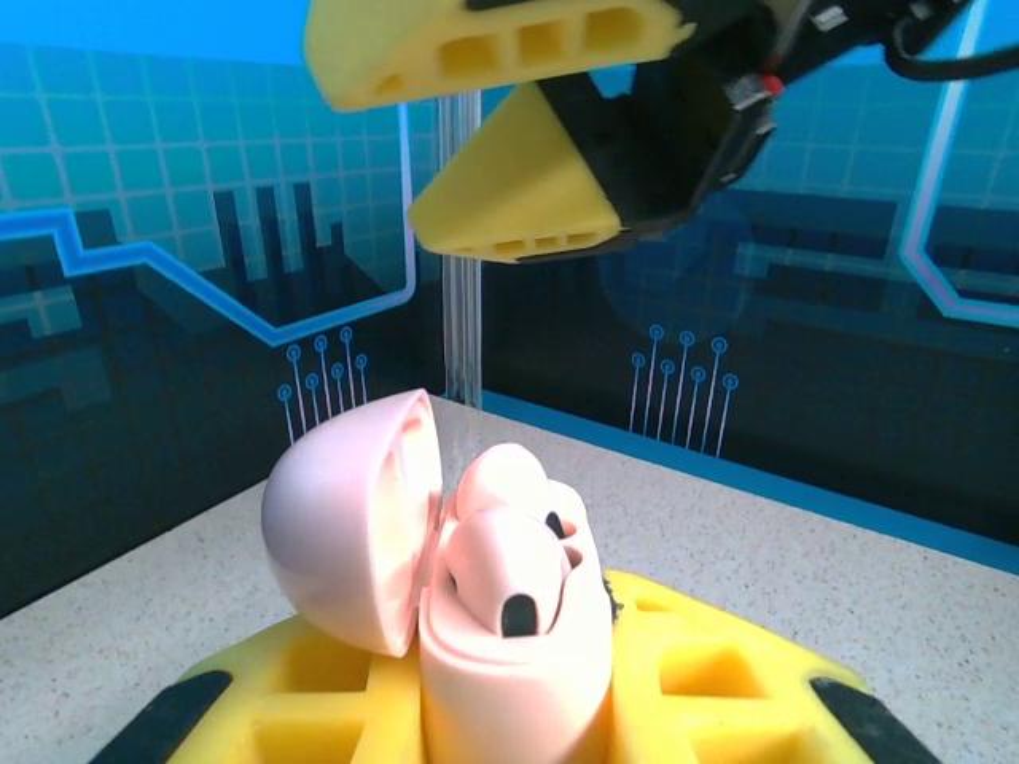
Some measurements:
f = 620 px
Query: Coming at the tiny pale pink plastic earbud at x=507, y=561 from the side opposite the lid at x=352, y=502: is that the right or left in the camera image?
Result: right
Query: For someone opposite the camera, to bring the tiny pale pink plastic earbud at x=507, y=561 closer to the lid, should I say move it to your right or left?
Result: right
